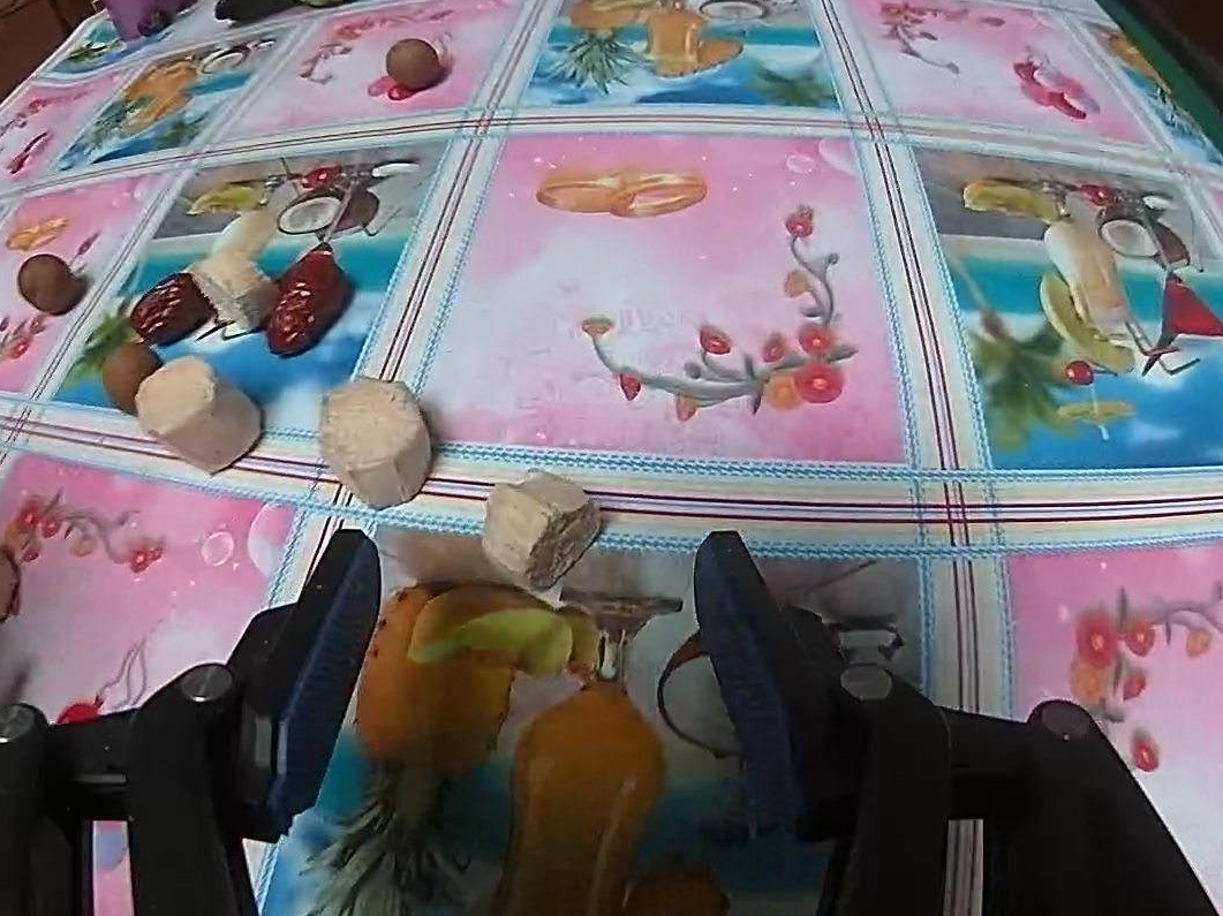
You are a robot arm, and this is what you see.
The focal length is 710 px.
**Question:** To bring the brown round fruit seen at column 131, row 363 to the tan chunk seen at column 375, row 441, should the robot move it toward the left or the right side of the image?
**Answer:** right

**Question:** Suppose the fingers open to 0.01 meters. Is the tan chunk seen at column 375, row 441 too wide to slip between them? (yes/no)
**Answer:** yes

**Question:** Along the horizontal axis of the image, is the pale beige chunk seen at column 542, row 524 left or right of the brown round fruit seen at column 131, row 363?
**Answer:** right

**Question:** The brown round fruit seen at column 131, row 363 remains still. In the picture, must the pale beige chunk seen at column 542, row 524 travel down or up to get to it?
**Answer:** up

